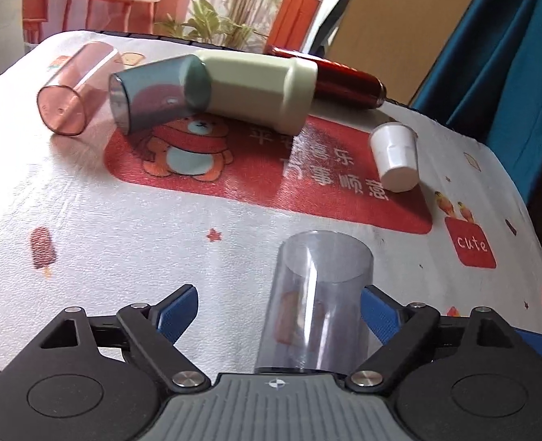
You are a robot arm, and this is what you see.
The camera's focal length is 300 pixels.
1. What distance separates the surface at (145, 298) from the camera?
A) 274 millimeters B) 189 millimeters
B) 189 millimeters
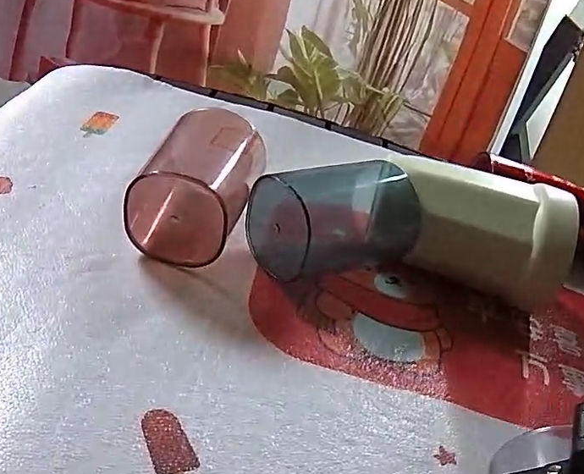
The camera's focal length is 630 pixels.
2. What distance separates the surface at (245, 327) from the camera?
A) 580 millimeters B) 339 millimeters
B) 339 millimeters
